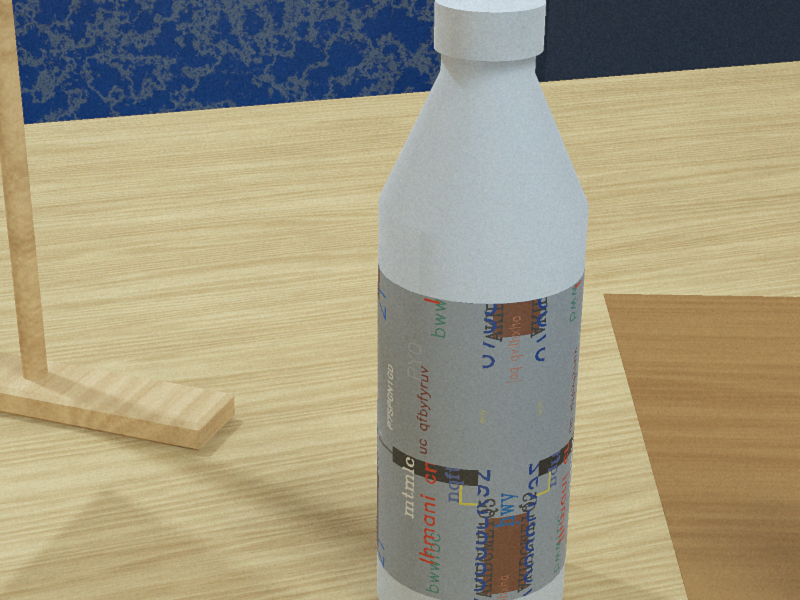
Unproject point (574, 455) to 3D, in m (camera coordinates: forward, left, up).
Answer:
(0.546, -0.066, -0.059)

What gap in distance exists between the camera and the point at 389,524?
440 millimetres

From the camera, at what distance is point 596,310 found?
2.198 ft

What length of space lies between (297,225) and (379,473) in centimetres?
34.2

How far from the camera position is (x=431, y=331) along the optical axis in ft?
1.319

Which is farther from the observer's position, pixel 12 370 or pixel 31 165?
pixel 31 165

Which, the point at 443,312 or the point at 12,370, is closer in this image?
the point at 443,312

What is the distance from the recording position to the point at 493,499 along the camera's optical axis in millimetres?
420

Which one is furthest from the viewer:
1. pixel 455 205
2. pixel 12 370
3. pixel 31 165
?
pixel 31 165

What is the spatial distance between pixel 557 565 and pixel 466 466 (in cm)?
5.4

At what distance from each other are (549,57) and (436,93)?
2129 mm

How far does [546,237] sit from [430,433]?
0.221ft

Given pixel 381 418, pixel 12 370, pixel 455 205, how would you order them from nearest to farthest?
pixel 455 205 → pixel 381 418 → pixel 12 370

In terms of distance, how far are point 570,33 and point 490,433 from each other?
2139 millimetres

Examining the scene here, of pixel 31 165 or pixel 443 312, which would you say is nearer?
pixel 443 312

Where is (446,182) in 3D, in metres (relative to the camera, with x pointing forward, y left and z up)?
(0.390, -0.013, 0.032)

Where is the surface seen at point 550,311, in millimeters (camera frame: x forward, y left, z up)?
(402, -42, -3)

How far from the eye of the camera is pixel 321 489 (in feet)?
1.713

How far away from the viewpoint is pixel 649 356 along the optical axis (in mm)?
624

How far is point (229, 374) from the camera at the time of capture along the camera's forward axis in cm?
60.6

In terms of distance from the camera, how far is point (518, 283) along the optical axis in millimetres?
394

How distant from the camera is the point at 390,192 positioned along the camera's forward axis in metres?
0.405

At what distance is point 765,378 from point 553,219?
0.246 m
